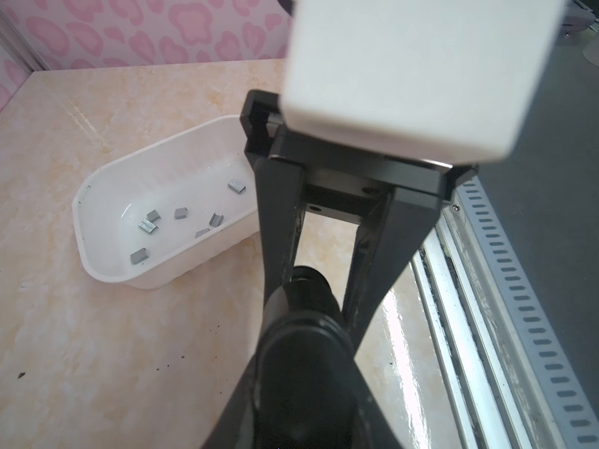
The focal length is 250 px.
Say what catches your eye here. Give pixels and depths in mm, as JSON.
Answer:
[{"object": "staples", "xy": [149, 225], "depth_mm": 346}, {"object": "white tray", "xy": [82, 233], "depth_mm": 278}]

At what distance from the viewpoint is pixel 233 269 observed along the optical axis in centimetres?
32.1

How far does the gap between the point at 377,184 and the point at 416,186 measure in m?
0.01

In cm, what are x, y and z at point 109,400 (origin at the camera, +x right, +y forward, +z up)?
(-19.4, 25.8, -16.9)

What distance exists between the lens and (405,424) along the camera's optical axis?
24.3 cm

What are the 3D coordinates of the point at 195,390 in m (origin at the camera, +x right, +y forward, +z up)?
(-0.107, 0.259, -0.160)

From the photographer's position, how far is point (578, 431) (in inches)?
9.27

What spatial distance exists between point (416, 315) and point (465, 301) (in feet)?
0.21

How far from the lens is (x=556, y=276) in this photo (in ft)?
1.00

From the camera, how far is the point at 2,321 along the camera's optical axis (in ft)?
0.98

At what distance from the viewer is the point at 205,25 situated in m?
0.55

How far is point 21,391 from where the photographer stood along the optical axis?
10.38 inches

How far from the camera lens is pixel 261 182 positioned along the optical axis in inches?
4.00

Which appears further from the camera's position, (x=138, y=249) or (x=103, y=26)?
(x=103, y=26)

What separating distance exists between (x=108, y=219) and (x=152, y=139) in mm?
172

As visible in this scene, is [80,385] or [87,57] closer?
[80,385]

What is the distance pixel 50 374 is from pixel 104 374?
0.06 meters

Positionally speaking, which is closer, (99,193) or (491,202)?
(99,193)
